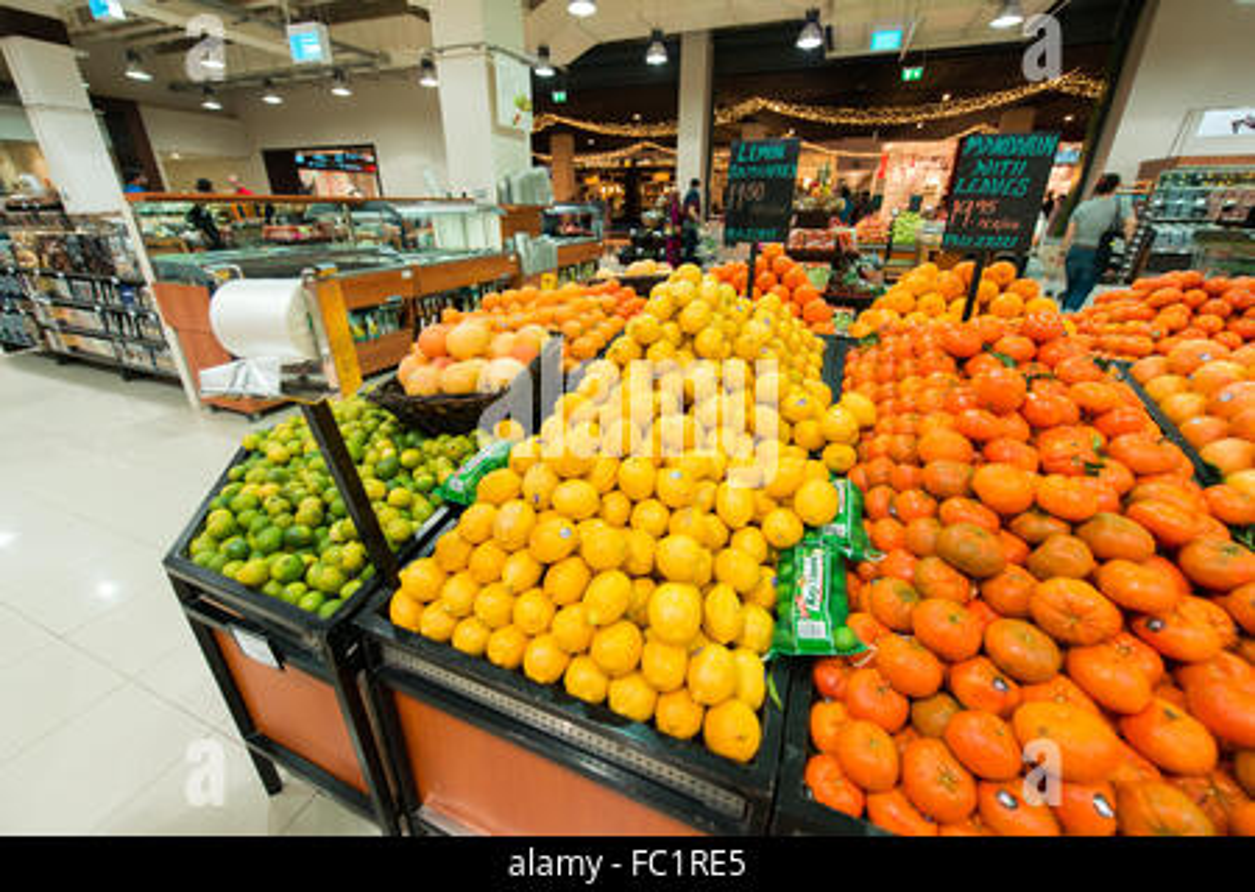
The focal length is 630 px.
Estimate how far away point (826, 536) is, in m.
1.60
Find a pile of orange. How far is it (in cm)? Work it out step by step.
Location: (952, 296)
Edge pixels: (860, 316), (1038, 288)
Apparent size = √((1038 - 860)² + (316 - 288)²) = 180 px
True size ≈ 67.4 cm
Distance from the camera = focal length × true size / apparent size = 630 × 67.4 / 180 = 235.9 cm
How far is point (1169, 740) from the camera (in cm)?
134.3
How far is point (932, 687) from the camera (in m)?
1.43
